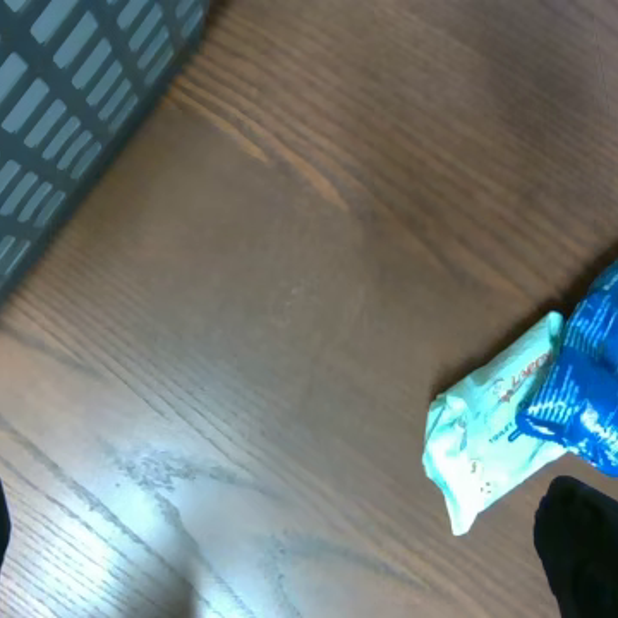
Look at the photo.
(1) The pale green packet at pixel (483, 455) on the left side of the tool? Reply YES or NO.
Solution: NO
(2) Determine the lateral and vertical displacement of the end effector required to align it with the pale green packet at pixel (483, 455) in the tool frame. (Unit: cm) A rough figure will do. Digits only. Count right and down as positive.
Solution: 13, 15
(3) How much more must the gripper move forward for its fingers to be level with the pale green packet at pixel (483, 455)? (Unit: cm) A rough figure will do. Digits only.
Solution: 18
